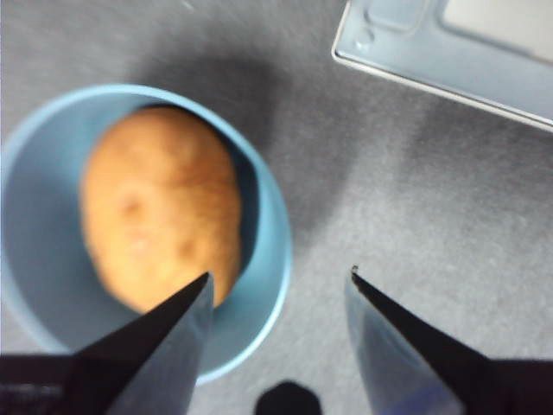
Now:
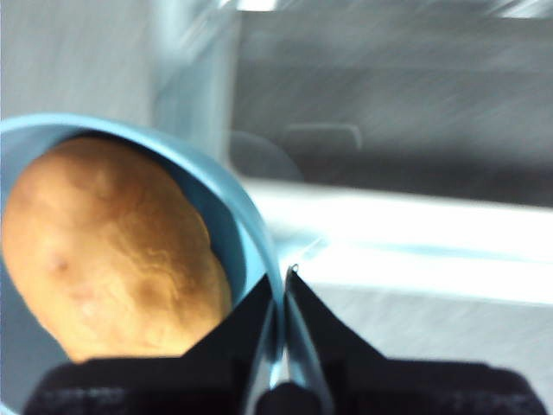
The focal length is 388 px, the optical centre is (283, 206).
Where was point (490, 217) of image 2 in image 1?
out of view
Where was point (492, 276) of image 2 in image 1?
out of view
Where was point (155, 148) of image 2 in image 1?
moved
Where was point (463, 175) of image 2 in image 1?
out of view
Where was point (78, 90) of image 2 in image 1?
out of view
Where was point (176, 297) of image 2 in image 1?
moved
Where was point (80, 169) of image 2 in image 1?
moved
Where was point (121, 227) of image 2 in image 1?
moved
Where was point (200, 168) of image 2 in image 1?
moved
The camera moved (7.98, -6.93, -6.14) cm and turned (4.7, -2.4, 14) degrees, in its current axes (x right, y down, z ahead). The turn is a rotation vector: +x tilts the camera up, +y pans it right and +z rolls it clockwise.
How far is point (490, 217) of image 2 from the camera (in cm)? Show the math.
In image 1: out of view, so can't triangulate
Estimated depth ≈ 21.4 cm
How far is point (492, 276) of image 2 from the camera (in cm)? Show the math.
In image 1: out of view, so can't triangulate
Estimated depth ≈ 22.5 cm
